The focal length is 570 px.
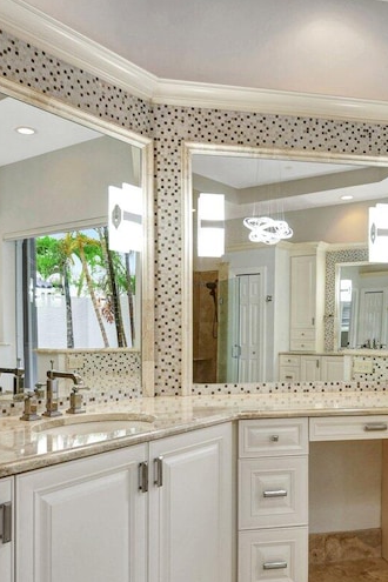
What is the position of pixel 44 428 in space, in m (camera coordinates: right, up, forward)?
(-0.50, -0.47, 1.94)

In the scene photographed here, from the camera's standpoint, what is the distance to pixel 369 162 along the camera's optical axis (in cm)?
279

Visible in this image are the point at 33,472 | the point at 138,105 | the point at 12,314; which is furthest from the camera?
the point at 138,105

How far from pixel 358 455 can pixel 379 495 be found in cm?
25

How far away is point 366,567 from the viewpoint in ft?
8.80

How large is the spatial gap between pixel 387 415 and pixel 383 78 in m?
1.68

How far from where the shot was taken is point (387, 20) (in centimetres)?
284

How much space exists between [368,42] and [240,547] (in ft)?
7.95

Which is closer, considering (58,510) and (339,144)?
(58,510)

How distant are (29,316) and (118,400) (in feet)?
1.78

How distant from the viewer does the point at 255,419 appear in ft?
7.08

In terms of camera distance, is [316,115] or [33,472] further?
[316,115]

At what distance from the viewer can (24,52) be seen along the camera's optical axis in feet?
7.15

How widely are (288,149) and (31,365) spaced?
1525 millimetres

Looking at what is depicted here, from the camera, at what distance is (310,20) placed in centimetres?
280

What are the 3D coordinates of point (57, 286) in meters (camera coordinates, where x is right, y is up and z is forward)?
(-0.53, 0.01, 2.29)

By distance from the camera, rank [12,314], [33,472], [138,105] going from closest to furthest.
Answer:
[33,472], [12,314], [138,105]

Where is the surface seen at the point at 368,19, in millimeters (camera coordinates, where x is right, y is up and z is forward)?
(868, 1331, 2835)

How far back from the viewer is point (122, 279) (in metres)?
2.53

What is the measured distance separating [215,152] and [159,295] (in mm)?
719

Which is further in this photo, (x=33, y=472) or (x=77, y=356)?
(x=77, y=356)

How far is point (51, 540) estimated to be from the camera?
1463 millimetres

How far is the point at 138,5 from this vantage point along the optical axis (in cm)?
268
